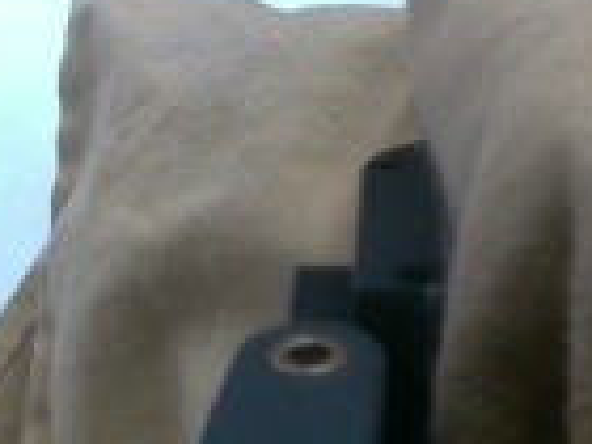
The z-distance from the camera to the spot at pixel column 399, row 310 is 9 centimeters.
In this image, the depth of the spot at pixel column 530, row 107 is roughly 7 centimeters.
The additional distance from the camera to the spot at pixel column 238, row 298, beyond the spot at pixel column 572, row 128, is 5 centimeters.
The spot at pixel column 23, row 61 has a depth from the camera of 30 centimeters.
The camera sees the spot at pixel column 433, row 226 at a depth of 10 centimeters.
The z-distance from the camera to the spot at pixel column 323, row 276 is 10 centimeters.
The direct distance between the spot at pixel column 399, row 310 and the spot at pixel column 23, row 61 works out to 23 centimeters.
